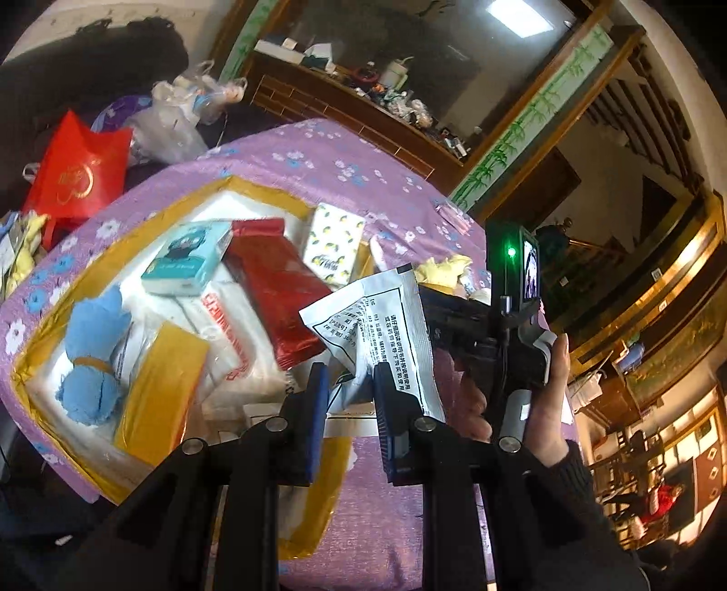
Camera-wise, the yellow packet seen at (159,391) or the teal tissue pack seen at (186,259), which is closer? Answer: yellow packet
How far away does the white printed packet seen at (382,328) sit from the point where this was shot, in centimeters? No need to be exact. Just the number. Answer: 14
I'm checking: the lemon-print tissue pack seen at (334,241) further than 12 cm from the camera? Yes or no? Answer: yes
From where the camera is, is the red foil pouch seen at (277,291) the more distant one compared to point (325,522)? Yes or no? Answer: yes
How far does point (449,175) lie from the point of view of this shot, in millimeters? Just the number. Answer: 1190
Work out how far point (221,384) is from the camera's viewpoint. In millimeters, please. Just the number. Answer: 147
